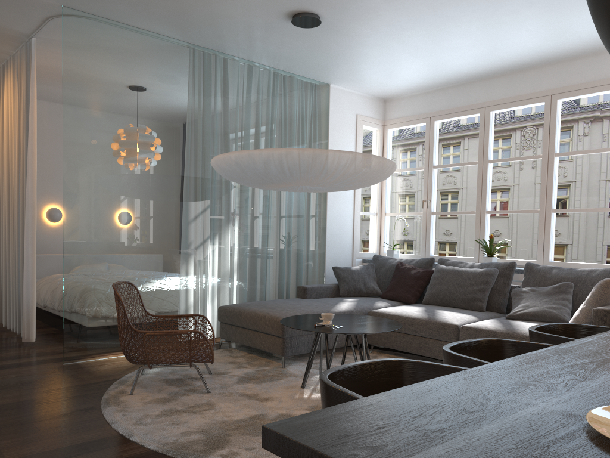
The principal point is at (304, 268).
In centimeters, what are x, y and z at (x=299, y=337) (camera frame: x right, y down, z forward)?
(-4, 56, 433)

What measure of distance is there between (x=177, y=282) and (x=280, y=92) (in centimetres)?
225

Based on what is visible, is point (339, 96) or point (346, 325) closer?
point (346, 325)

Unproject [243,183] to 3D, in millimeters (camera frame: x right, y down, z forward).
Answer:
(-481, -672, 4153)

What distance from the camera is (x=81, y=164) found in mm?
4205

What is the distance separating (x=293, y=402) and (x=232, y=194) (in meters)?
2.49

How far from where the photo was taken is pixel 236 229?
5219 mm

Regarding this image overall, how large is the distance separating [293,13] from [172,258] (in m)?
2.30

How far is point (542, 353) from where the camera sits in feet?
5.92

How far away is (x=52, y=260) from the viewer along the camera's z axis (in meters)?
6.81

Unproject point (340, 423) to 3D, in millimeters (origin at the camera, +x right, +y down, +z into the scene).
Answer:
(73, 316, 1080)

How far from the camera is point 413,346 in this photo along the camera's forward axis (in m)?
4.44

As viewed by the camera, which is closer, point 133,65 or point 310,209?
point 133,65

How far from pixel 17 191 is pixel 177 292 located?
73.4 inches

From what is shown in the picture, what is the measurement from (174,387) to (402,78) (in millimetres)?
4021

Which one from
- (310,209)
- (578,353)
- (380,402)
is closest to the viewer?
(380,402)

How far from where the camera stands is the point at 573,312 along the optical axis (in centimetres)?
420

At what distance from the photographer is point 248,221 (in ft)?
17.4

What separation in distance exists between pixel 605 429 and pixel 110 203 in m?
4.09

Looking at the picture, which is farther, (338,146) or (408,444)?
(338,146)

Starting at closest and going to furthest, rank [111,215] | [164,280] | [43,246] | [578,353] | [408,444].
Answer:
1. [408,444]
2. [578,353]
3. [111,215]
4. [164,280]
5. [43,246]

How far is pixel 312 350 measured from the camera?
371 centimetres

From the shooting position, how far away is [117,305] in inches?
134
